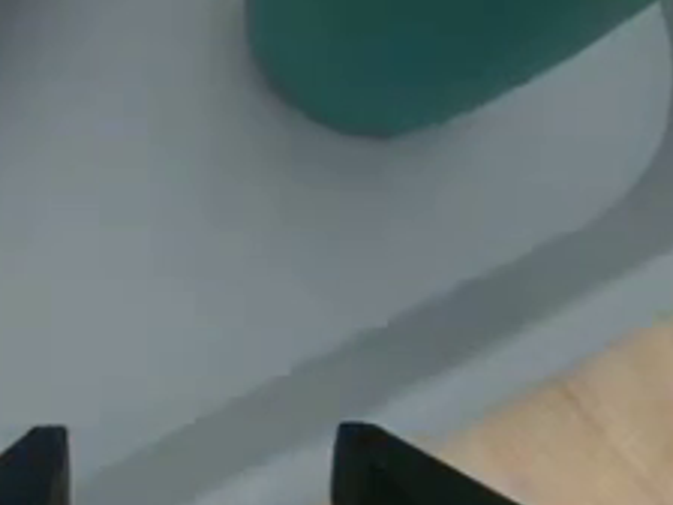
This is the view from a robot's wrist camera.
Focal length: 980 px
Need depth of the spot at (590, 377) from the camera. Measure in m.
0.203 m.

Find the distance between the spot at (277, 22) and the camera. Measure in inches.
7.0 in.

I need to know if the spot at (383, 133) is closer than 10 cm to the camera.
No.

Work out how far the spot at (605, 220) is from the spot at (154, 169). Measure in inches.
3.6 in.

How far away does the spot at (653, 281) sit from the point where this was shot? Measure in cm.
19.4 cm.

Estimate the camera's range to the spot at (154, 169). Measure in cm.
19.2 cm.

